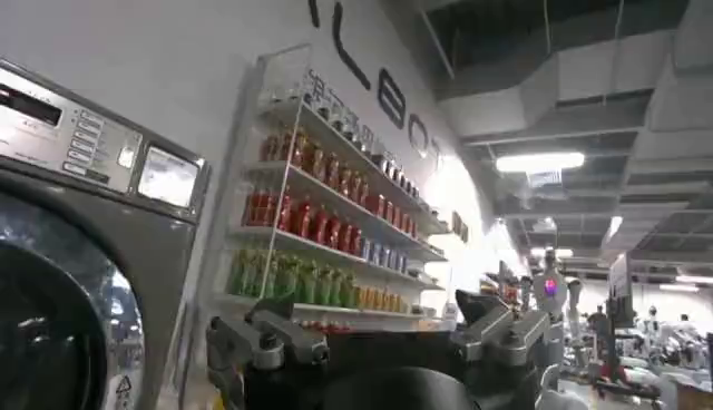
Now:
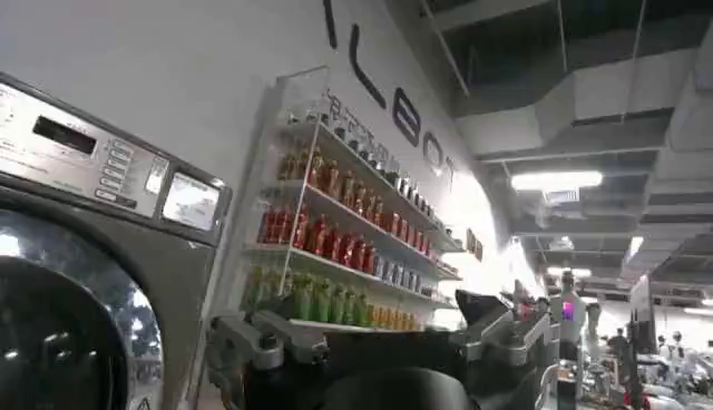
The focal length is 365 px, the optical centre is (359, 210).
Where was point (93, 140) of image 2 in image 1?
[57, 111]
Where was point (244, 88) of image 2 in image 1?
[224, 67]
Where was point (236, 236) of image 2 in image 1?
[220, 219]
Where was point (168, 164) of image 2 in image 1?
[142, 138]
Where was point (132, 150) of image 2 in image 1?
[101, 123]
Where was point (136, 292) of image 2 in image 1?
[114, 272]
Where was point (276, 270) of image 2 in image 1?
[262, 252]
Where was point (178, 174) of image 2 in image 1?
[153, 148]
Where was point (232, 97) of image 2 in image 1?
[211, 77]
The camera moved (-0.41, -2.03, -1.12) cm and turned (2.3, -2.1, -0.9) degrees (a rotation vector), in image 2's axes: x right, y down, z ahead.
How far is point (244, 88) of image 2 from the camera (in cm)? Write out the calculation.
In image 1: (224, 67)
Lens distortion: small
Without the rotation = (224, 67) rotated by (-2.3, 2.1, 0.9) degrees = (243, 83)
Disparity in y = 83 - 88 = -5 px, too small to triangulate
Depth by eye ~ 196.3 cm
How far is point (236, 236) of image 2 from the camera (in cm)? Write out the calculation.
In image 1: (220, 219)
Lens distortion: small
Without the rotation = (220, 219) rotated by (-2.3, 2.1, 0.9) degrees = (235, 231)
Disparity in y = 231 - 236 = -5 px, too small to triangulate
Depth by eye ~ 182.4 cm
